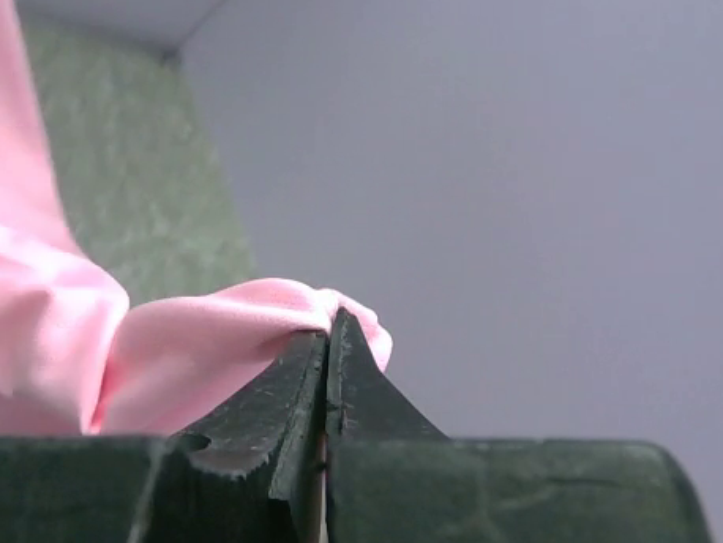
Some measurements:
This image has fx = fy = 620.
Checking: how far is the spot at pixel [548, 149] from my camera right now? Approximately 0.681 metres.
Tell me the distance from the camera to the spot at pixel [580, 11]. That's 0.657 metres.
How far away from the viewer does the spot at pixel [183, 22] sit? Close to 1.028 metres.
Determine the distance from the spot at pixel [183, 22] to the spot at pixel [548, 149]. That's roughly 0.677 metres.
camera to the spot at pixel [367, 247] distance pls Somewhere near 0.831 metres.
Kindly provide the distance between the spot at pixel [580, 11] and the spot at pixel [273, 24]. ~0.470 metres
Straight-line distance, the spot at pixel [297, 277] to the spot at pixel [152, 253]? It's about 0.215 metres.
Let me know the depth of the spot at pixel [297, 277]. It's roughly 0.906 metres from the lens.
